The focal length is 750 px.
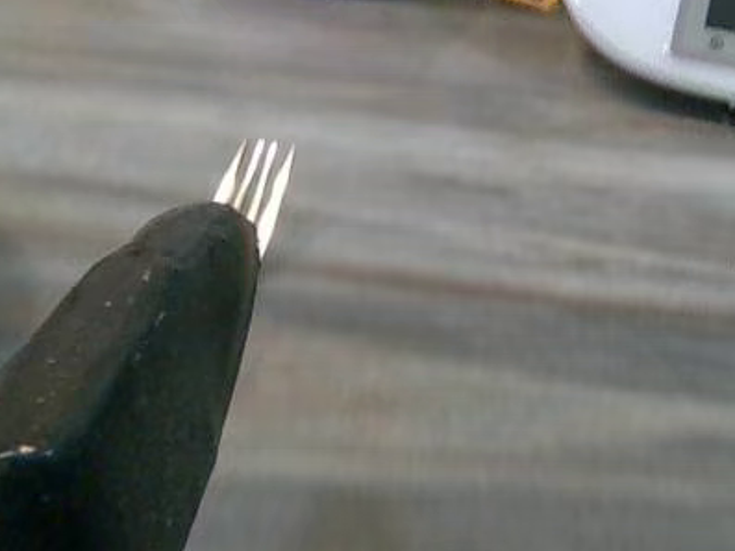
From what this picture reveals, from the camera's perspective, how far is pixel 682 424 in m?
0.198

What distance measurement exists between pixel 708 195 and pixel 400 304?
0.533ft

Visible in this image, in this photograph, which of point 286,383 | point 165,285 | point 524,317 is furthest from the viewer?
point 524,317

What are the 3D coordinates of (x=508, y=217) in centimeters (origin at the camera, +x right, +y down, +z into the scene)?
(5.4, -2.3, 28.3)

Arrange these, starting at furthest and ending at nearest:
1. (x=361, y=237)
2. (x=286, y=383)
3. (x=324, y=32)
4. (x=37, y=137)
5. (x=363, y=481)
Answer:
1. (x=324, y=32)
2. (x=37, y=137)
3. (x=361, y=237)
4. (x=286, y=383)
5. (x=363, y=481)

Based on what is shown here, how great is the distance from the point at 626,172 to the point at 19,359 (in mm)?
297

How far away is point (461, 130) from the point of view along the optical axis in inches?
13.68

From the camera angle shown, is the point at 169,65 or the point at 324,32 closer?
the point at 169,65

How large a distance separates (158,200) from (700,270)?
196 millimetres

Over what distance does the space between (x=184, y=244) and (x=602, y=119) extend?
0.331 meters

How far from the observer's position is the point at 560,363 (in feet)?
0.711

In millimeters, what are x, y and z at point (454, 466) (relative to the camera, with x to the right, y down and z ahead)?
(21, 46, 183)

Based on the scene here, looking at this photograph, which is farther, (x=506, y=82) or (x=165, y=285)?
(x=506, y=82)

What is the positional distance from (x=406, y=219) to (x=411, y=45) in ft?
0.674

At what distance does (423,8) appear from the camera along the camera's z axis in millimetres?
514

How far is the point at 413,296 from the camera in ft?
0.783

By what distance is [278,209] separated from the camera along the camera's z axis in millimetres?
276

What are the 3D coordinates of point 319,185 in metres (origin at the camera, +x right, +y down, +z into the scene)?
(-0.018, -0.035, 0.293)

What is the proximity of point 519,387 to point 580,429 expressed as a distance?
0.067 ft

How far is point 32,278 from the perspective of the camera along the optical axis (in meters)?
0.231

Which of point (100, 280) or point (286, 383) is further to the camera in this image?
point (286, 383)

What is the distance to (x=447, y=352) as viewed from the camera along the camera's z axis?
0.218 metres

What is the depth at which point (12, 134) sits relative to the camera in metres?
0.313
